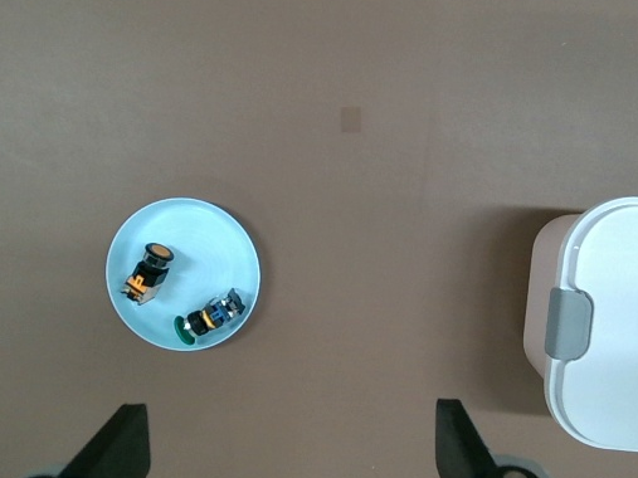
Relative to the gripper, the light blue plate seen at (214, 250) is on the left.
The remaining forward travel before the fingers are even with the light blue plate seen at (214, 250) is 43.1 centimeters.
